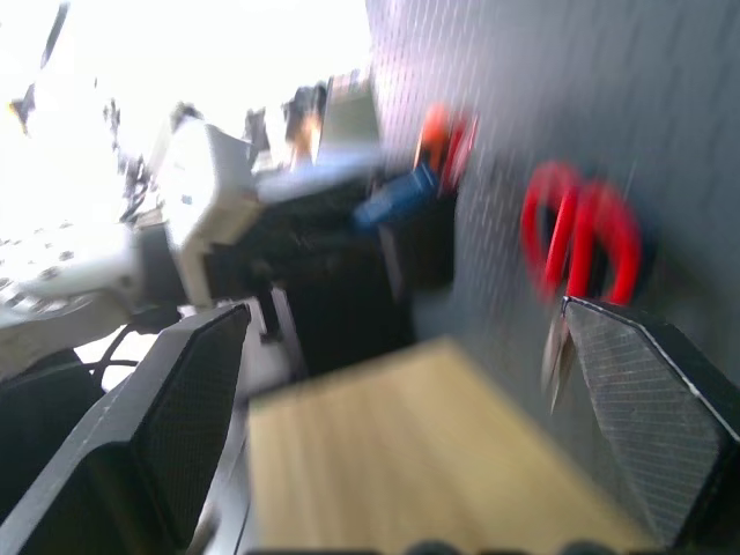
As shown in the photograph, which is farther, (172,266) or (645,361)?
(172,266)

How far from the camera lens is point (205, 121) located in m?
0.200

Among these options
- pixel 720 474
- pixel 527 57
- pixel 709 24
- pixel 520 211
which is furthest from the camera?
pixel 520 211

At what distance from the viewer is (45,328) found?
0.218 m

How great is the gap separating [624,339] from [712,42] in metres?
0.181

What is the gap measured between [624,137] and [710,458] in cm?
22.6

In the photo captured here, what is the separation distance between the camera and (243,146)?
209 mm

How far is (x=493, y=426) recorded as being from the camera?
1.499ft

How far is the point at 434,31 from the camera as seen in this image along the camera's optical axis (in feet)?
1.423

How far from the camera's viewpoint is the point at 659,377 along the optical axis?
7.3 centimetres

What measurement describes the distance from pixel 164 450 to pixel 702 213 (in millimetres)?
244

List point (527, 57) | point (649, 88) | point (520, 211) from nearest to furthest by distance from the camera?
point (649, 88), point (527, 57), point (520, 211)

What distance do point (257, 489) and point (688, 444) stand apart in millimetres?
451

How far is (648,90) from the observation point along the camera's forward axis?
0.223 meters

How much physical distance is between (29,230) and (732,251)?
0.342 metres

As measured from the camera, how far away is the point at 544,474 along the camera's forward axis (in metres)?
0.390

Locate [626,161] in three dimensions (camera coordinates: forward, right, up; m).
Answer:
(0.246, 0.143, 0.063)

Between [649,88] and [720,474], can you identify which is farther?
[649,88]

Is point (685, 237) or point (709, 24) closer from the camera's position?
point (709, 24)

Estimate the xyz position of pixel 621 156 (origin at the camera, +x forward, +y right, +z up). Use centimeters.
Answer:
(24.8, 14.1, 6.6)

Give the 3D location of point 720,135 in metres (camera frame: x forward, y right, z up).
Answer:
(0.195, 0.154, 0.061)

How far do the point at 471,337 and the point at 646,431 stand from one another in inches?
19.27

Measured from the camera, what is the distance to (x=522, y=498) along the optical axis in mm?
374
